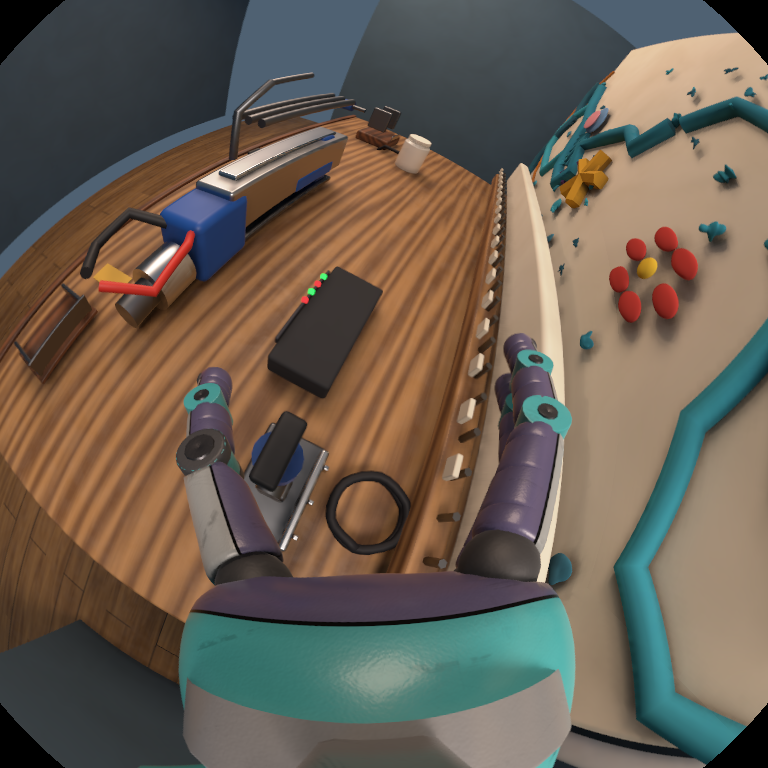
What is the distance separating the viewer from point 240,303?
0.639 meters

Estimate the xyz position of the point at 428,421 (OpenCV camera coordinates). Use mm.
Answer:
(103, 87, 690)

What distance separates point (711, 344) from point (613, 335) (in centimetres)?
22.3

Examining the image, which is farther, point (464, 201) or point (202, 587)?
point (464, 201)

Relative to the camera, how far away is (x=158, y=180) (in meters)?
1.587

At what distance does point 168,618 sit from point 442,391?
53.76 inches

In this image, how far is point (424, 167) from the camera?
55.00 inches

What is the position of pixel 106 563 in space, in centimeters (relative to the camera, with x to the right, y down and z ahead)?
(-50.9, 32.9, 31.0)

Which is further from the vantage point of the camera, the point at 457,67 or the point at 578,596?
the point at 457,67

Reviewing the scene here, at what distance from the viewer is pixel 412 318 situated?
0.812m

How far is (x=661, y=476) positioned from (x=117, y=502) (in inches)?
33.31

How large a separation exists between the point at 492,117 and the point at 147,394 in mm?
3210

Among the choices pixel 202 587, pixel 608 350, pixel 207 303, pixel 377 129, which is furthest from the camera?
pixel 377 129

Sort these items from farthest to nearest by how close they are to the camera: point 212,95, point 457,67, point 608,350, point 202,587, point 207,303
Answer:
1. point 212,95
2. point 457,67
3. point 207,303
4. point 608,350
5. point 202,587

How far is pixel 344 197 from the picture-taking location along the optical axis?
3.187 ft

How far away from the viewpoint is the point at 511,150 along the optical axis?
208.3 cm

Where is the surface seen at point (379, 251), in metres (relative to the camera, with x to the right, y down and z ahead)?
(-0.014, -0.419, 0.891)

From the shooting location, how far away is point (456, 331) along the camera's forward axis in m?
0.856

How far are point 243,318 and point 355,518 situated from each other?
19.52 inches

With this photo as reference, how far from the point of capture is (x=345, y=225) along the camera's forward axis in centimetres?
89.4

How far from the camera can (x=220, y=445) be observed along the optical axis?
0.245 feet

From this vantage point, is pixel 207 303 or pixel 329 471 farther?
pixel 207 303

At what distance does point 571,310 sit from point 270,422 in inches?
28.72
